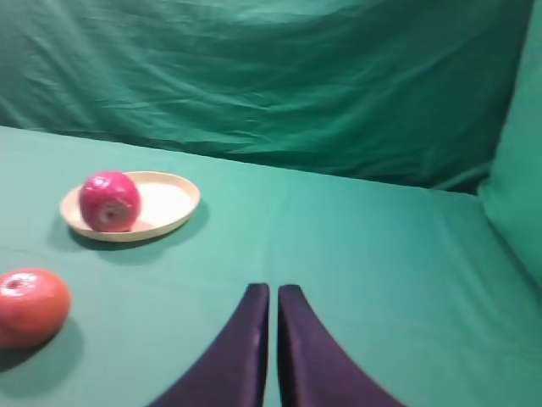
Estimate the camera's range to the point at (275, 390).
33.1 cm
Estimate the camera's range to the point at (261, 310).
9.9 cm
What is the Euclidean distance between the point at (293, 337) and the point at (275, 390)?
27.2 cm
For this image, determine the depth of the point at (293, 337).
8.8 cm
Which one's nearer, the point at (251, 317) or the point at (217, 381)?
the point at (217, 381)
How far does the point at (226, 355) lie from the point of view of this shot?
8.1 cm
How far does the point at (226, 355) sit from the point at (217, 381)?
0.9 cm
